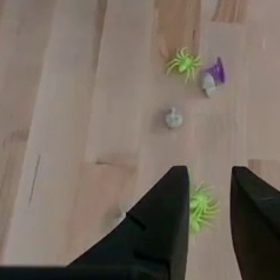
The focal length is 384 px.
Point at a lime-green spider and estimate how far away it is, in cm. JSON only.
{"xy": [200, 206], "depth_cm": 28.9}
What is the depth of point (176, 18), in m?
0.350
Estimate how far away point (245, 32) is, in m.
0.350
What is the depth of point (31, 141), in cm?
30.3
